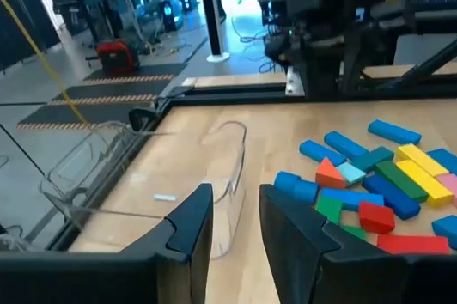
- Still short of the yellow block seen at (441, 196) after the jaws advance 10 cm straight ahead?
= yep
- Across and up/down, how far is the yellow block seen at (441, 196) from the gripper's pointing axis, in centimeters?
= 27.1 to the right and 11.0 down
